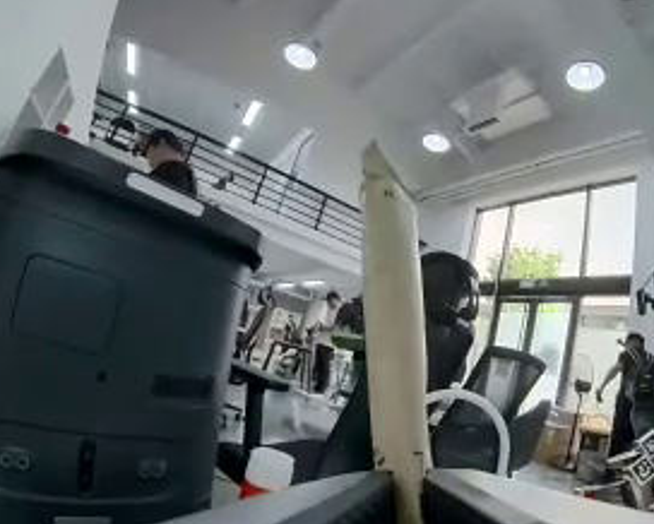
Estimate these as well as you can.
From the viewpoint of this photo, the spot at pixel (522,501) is 0.07 meters away.
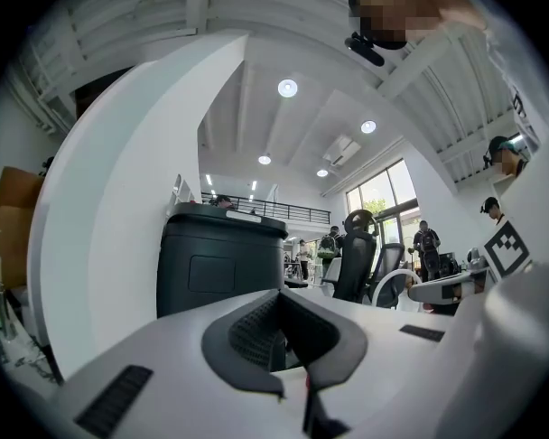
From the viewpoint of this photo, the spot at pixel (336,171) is 5.61 meters away.
